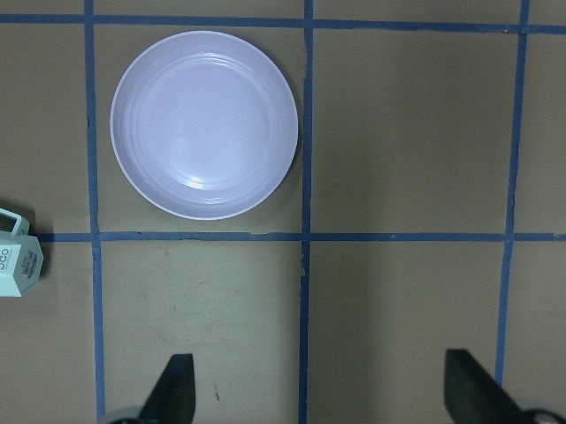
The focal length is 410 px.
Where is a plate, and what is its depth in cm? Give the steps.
Position in the image: (205, 123)
Opposite edges: (204, 31), (204, 219)
Size in pixels = 219 − 31 = 188 px
True size ≈ 19.8 cm
Distance from the camera = focal length × true size ÷ size in pixels = 410 × 19.8 ÷ 188 = 43.2 cm
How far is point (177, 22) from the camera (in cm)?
45.1
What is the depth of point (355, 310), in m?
0.489
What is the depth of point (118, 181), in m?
0.466
